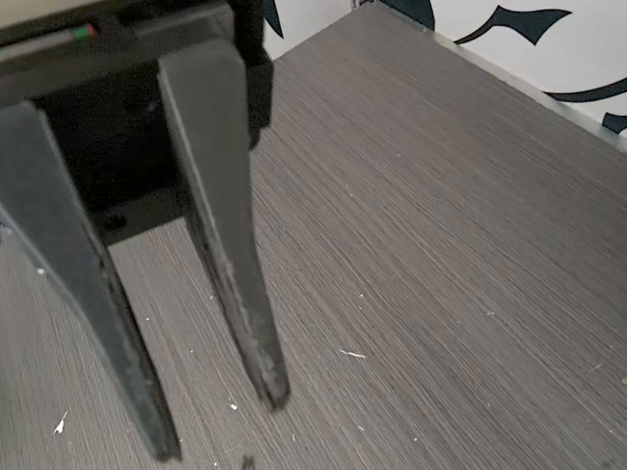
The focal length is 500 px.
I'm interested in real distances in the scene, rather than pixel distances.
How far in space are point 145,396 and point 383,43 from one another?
0.689 metres

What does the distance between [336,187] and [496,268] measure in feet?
0.613

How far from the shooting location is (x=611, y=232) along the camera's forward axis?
0.489m

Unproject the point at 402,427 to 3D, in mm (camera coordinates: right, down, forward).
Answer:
(68, 146, 419)

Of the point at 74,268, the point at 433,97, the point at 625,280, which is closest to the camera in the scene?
the point at 74,268

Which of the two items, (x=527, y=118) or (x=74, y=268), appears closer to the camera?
(x=74, y=268)

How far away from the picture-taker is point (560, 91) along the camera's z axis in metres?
0.611

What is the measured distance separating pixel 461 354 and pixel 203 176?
38.1cm

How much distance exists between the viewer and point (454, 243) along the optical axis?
51.0 centimetres

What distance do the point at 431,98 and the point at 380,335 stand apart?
0.307 m

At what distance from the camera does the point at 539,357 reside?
17.06 inches

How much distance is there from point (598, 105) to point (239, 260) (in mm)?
583

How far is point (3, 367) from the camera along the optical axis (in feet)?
1.692

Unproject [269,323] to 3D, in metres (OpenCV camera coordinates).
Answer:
(-0.011, 0.018, 0.110)

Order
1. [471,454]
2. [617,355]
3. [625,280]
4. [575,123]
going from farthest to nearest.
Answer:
[575,123] → [625,280] → [617,355] → [471,454]

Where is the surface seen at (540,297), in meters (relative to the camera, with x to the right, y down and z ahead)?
(0.193, 0.051, 0.464)

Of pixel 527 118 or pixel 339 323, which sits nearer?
pixel 339 323

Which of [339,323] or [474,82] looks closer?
[339,323]

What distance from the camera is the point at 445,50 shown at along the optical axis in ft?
2.231

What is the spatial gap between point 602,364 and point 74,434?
0.465 metres

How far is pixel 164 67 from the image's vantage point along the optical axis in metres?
0.114

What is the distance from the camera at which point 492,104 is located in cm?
60.7

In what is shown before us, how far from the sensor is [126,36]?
117 mm
